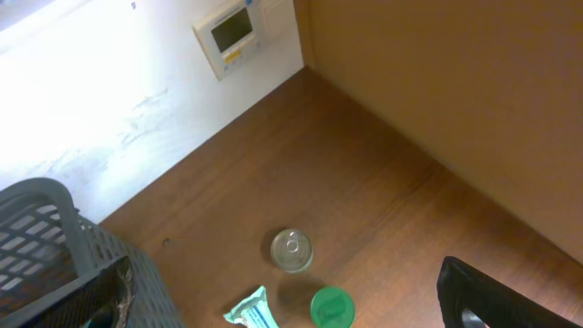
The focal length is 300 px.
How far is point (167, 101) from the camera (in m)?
0.563
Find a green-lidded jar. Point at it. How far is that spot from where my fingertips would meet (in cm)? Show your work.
Where the fingertips would meet: at (288, 271), depth ~ 9.5 cm
Green-lidded jar: at (332, 309), depth ~ 43.2 cm
Forward = object depth - fingertip depth = 43.2 - 9.5 = 33.7 cm
Right of the fingertips ~ 6.5 cm
Down from the fingertips ~ 18.0 cm
Total distance = sqrt(forward**2 + right**2 + down**2) = sqrt(33.7**2 + 6.5**2 + 18.0**2) = 38.8 cm
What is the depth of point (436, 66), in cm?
46.4
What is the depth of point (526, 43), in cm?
34.3
